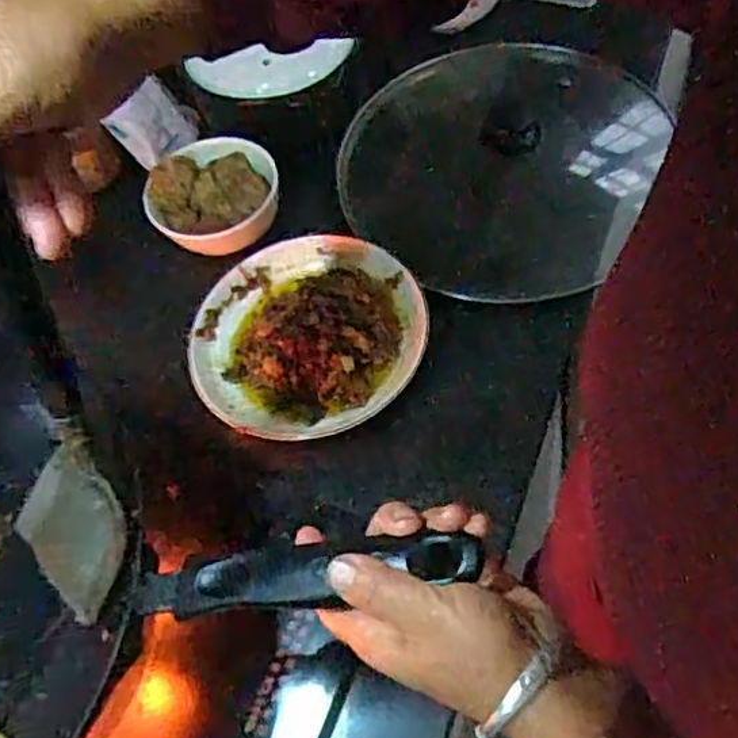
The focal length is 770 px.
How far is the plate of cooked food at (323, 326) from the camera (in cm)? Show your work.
Opposite edges: (187, 340), (429, 340)
Physical span ≈ 20.6 cm
Apparent span = 429 − 187 = 242 px
Depth = focal length × physical span ÷ apparent span = 770 × 20.6 ÷ 242 = 65.5 cm
